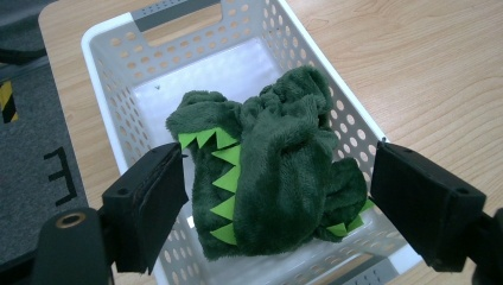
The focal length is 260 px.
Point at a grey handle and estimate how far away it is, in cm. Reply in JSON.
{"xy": [144, 17], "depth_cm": 22.0}
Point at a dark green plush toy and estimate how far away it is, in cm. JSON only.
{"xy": [277, 198], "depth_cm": 13.7}
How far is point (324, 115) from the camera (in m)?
0.213
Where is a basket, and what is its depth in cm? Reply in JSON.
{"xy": [229, 57], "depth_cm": 28.9}
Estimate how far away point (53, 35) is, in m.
0.307
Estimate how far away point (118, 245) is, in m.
0.065
